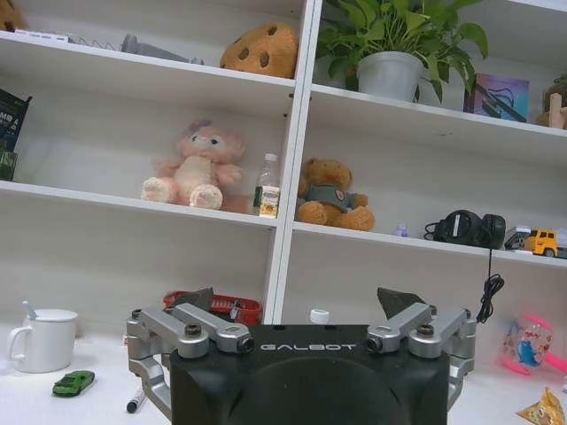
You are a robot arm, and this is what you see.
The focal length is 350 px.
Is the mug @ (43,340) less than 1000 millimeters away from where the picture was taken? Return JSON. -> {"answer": true}
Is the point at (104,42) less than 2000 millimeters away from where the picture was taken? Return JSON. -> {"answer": true}
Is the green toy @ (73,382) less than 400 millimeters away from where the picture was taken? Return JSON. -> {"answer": false}
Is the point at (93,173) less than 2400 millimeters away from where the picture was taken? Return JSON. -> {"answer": true}
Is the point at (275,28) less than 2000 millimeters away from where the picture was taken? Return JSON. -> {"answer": true}
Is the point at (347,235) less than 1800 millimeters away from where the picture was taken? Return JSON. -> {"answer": true}
